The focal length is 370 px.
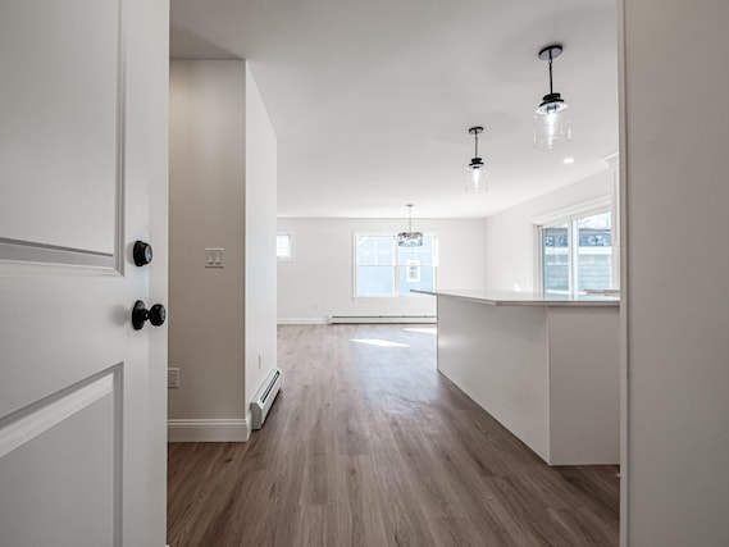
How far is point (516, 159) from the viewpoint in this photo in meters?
4.49

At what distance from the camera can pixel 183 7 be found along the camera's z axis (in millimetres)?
1811

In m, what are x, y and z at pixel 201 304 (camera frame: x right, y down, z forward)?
(-1.00, 0.19, 2.20)

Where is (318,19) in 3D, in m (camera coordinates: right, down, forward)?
(-0.25, -1.35, 1.94)

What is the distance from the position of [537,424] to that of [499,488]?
0.51 meters

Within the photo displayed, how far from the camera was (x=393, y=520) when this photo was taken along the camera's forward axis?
1.51 m

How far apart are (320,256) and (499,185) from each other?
13.6 ft

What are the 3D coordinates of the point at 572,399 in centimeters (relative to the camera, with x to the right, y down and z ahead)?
(109, 66, 199)

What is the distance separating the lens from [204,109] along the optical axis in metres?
2.23

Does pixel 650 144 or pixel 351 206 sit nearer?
pixel 650 144

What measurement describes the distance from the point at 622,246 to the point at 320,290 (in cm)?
745

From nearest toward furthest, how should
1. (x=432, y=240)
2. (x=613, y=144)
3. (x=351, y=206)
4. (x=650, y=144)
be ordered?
(x=650, y=144) → (x=613, y=144) → (x=351, y=206) → (x=432, y=240)

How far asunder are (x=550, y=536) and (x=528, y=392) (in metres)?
0.84

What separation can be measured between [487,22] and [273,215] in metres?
2.18

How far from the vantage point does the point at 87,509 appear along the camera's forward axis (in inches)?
23.6

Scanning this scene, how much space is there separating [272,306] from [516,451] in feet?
7.05

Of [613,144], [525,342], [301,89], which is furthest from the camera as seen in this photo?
[613,144]

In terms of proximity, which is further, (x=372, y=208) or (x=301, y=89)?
(x=372, y=208)

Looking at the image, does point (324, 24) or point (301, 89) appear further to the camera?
point (301, 89)

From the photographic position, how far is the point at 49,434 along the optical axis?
0.51 meters

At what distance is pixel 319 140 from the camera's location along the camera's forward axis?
12.1 feet

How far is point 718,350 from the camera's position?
797mm

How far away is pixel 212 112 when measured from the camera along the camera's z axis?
88.0 inches
